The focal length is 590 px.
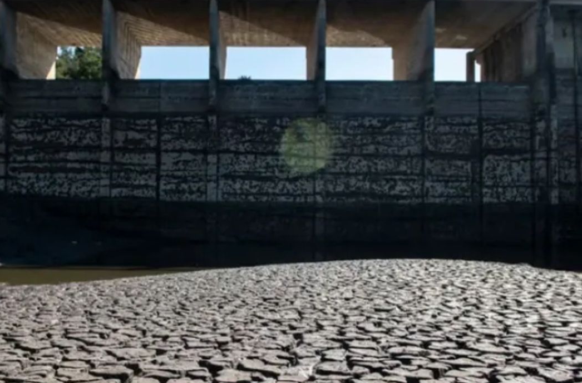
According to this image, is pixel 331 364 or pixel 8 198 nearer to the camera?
pixel 331 364

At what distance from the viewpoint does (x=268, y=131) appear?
19859mm

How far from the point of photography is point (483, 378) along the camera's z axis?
11.1ft

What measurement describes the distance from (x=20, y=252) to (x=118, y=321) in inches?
423

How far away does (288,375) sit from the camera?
3401 mm

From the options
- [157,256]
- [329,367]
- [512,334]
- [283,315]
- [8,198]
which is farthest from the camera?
[8,198]

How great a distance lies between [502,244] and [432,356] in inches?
662

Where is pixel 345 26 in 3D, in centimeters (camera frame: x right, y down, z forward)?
(199, -612, 2254)

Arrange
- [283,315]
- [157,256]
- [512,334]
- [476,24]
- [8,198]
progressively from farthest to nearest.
[476,24] > [8,198] > [157,256] > [283,315] > [512,334]

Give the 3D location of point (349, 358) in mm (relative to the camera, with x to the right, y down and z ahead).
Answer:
(379, 1096, 3834)

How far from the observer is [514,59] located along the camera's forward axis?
72.8 feet

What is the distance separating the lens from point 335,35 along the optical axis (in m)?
23.6

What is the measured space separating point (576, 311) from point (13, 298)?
635 cm

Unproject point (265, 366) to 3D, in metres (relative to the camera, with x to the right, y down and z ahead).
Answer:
(-0.16, 1.09, 3.61)

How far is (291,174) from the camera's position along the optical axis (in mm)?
19806

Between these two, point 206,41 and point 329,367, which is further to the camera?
point 206,41

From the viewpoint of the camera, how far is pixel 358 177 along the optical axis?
19952mm

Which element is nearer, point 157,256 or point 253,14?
point 157,256

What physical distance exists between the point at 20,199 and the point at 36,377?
17.5 metres

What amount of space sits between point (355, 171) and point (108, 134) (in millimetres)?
8343

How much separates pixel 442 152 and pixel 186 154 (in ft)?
27.9

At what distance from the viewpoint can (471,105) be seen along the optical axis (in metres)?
20.2

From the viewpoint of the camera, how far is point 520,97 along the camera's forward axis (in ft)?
66.9
